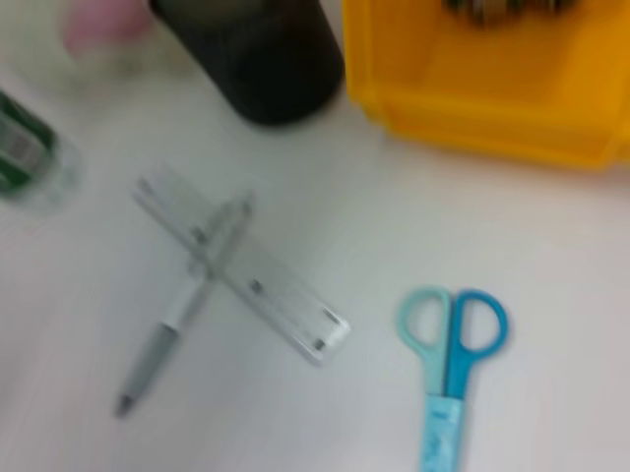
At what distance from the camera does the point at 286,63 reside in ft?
1.06

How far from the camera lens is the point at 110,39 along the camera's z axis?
1.341 feet

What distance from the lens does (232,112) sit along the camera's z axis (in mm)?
390

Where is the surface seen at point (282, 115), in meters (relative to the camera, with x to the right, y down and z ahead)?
(-0.024, -0.074, 0.359)

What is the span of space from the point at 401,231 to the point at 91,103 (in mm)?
250

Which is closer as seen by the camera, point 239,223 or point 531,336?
point 531,336

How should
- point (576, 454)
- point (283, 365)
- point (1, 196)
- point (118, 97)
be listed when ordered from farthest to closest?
point (118, 97) → point (1, 196) → point (283, 365) → point (576, 454)

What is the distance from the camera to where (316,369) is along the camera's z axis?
0.31 metres

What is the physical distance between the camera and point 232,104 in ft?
1.20

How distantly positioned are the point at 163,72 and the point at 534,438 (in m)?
0.33

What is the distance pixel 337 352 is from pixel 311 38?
170mm

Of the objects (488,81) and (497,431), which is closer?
(497,431)

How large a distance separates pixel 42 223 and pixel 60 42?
0.13m

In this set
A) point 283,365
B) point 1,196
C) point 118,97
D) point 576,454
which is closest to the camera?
point 576,454

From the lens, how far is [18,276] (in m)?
0.38

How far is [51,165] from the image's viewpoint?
0.38m

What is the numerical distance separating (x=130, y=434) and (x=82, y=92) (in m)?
0.25

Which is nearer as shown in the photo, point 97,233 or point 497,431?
point 497,431

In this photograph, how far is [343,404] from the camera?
0.30 meters

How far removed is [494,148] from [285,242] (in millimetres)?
124

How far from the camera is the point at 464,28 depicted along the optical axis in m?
0.36

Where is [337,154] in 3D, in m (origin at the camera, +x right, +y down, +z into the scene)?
(0.009, -0.049, 0.355)

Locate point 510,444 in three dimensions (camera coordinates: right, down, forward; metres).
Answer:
(0.086, 0.094, 0.273)
